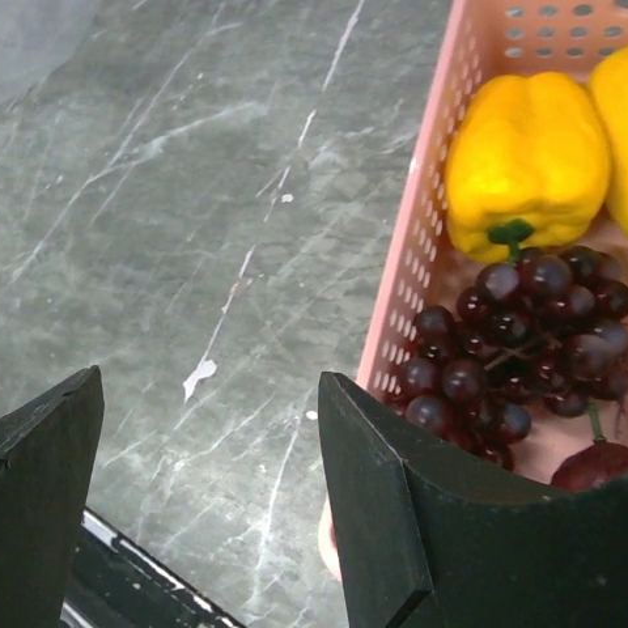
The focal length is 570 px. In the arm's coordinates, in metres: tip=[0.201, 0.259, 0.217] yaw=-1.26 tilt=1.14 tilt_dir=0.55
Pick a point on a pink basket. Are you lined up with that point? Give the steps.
Pink basket: at (509, 35)
Where the gripper would land if lowered vertically: (384, 411)
Gap right in the image ≈ 0.085 m
Gap up in the image ≈ 0.193 m
Image right, in the arm's axes = (cos(yaw), sin(yaw)) = (cos(-1.26), sin(-1.26)) = (0.306, -0.952)
Image up, in the arm's axes = (-sin(yaw), cos(yaw)) = (0.952, 0.306)
Move = gap right × image right + gap up × image up = 0.085 × (0.306, -0.952) + 0.193 × (0.952, 0.306) = (0.210, -0.022) m
Goal = tip + move = (0.201, 0.259) + (0.210, -0.022) = (0.411, 0.237) m
Distance to move = √(0.210² + (-0.022)²) = 0.211 m
Lined up (within 0.02 m)? 0.211 ≥ 0.02, so no
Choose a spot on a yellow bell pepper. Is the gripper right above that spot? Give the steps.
Yellow bell pepper: at (529, 162)
Where the gripper would land if lowered vertically: (384, 411)
Gap right in the image ≈ 0.085 m
Gap up in the image ≈ 0.105 m
Image right, in the arm's axes = (cos(yaw), sin(yaw)) = (cos(-1.26), sin(-1.26)) = (0.306, -0.952)
Image up, in the arm's axes = (-sin(yaw), cos(yaw)) = (0.952, 0.306)
Move = gap right × image right + gap up × image up = 0.085 × (0.306, -0.952) + 0.105 × (0.952, 0.306) = (0.126, -0.049) m
Goal = tip + move = (0.201, 0.259) + (0.126, -0.049) = (0.327, 0.210) m
Distance to move = √(0.126² + (-0.049)²) = 0.135 m
Lined up (within 0.02 m)? 0.135 ≥ 0.02, so no
